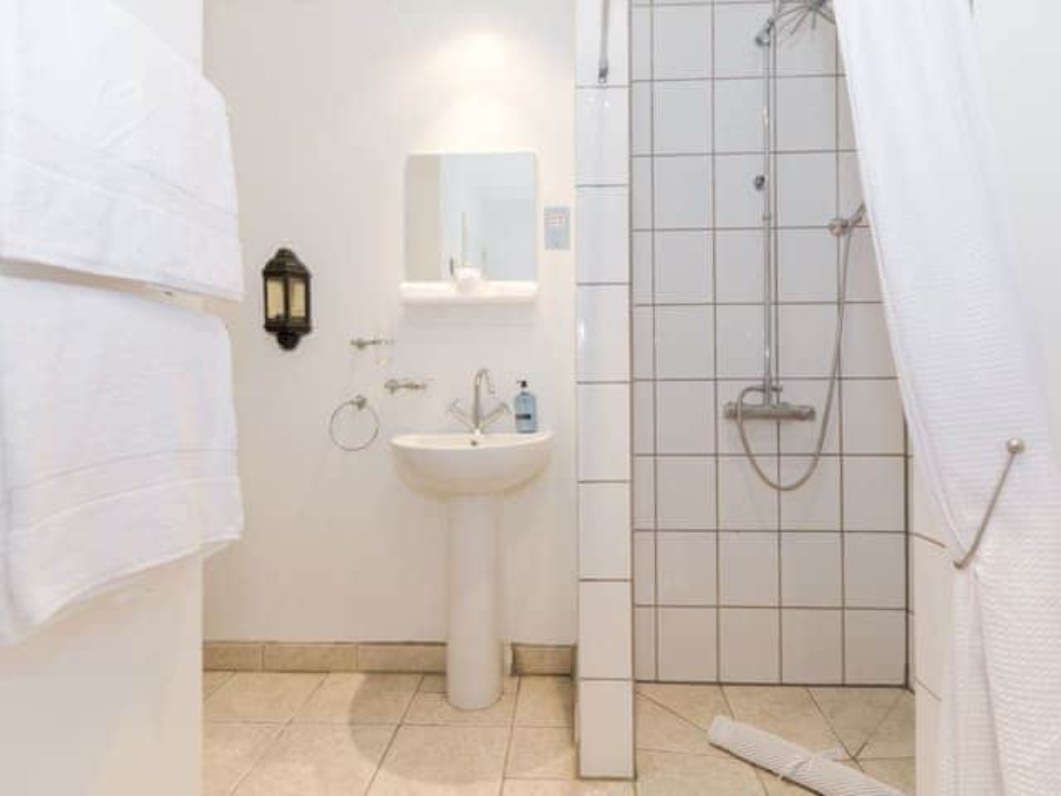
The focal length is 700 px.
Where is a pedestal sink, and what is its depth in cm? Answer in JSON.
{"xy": [474, 541], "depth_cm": 206.1}
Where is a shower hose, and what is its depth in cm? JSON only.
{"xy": [829, 393], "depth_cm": 217.1}
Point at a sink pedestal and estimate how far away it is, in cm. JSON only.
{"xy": [474, 602], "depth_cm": 206.2}
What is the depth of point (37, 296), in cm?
100.7
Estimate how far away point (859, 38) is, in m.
1.017
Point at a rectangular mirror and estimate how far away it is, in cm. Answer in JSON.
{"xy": [469, 223], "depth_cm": 230.2}
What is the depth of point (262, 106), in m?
2.349
